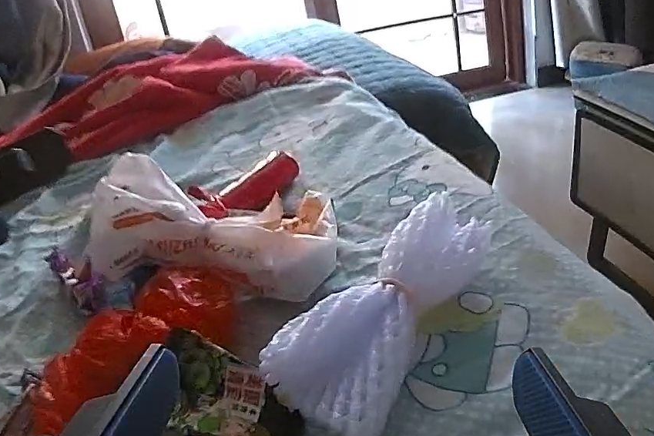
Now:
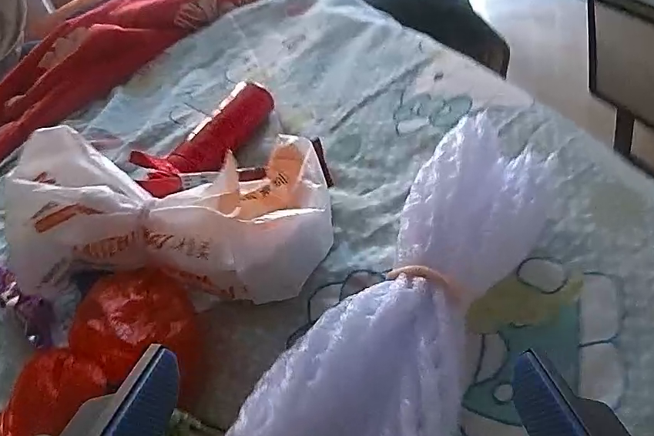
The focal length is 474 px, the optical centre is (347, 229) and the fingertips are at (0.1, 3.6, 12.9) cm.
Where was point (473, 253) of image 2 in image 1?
[427, 277]
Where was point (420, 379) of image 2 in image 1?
[383, 341]
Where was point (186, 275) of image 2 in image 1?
[230, 274]
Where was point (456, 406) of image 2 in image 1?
[405, 367]
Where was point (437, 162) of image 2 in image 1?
[411, 218]
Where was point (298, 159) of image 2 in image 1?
[319, 208]
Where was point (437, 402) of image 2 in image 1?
[393, 356]
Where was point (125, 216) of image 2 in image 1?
[193, 225]
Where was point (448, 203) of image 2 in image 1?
[415, 244]
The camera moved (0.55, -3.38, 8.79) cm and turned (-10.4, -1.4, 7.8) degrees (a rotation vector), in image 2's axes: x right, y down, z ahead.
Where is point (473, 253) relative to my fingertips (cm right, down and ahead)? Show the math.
In image 1: (427, 277)
Lens distortion: small
Corrected for the turn = (427, 277) rotated by (10.4, 1.4, -7.8) degrees = (439, 179)
Disparity in y = 179 - 253 = -74 px
Pixels from centre = 179 - 229 = -50 px
Depth = (focal length * move down - pixels from centre * move ahead) / disparity = (474 * (-3.38) - (-50) * 8.79) / (-74) = (-1602.12 - (-439.5)) / (-74) = -1162.62 / (-74) = 15.7 cm
Right of the camera = (x - centre x) * depth / focal length = (473 - 347) * 15.7 / 474 = 4.2 cm
Down from the camera = (y - centre y) * depth / focal length = (253 - 229) * 15.7 / 474 = 0.8 cm
From the fingertips = (right, down, depth) - fingertips = (4.2, 0.8, 15.7) - (0.1, 3.6, 12.9) = (4.1, -2.8, 2.8) cm
Between the fingers? no
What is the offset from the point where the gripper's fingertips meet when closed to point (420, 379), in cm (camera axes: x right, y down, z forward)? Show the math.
In image 1: (383, 341)
Lens distortion: small
Corrected for the turn = (383, 341) rotated by (10.4, 1.4, -7.8) degrees = (402, 247)
Disparity in y = 247 - 379 = -132 px
Pixels from centre = 247 - 229 = 18 px
Depth = (focal length * move down - pixels from centre * move ahead) / disparity = (474 * (-3.38) - 18 * 8.79) / (-132) = (-1602.12 - 158.22) / (-132) = -1760.34 / (-132) = 13.3 cm
Right of the camera: about 2.1 cm
Down from the camera: about 4.4 cm
From the fingertips = (right, down, depth) - fingertips = (2.1, 4.4, 13.3) - (0.1, 3.6, 12.9) = (2.0, 0.8, 0.4) cm
Between the fingers? maybe
